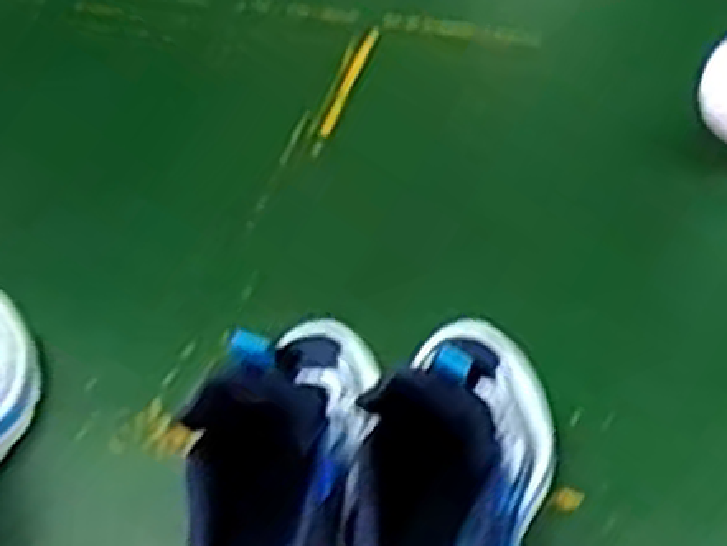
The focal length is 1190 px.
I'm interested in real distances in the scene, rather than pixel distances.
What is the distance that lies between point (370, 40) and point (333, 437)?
0.467m

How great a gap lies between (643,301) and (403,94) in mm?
279

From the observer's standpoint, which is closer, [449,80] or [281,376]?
[281,376]

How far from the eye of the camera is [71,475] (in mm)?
712

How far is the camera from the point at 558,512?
64.5 cm

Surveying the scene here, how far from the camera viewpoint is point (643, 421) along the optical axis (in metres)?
0.692

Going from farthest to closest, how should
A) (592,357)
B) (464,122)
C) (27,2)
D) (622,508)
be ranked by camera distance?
1. (27,2)
2. (464,122)
3. (592,357)
4. (622,508)

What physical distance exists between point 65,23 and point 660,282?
562 millimetres

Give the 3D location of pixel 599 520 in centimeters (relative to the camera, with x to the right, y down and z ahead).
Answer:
(12.9, 13.7, 63.9)

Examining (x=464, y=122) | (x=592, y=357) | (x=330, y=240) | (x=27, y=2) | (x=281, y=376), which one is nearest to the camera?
(x=281, y=376)

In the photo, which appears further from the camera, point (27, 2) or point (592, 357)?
point (27, 2)

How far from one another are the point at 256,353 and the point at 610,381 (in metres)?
0.257

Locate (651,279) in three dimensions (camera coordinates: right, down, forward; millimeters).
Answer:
(195, 4, 785)

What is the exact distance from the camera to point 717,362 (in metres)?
0.710

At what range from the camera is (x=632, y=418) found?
69.4cm

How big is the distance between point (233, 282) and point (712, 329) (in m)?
0.314

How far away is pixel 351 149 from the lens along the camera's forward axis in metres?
0.906

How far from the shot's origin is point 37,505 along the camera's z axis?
0.702 metres

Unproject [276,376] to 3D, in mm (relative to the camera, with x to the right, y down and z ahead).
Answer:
(-39, 49, 574)

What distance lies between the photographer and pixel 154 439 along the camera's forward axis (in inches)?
28.05

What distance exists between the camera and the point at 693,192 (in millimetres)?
839

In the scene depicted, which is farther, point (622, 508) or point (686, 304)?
point (686, 304)

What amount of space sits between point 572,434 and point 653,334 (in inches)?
4.22
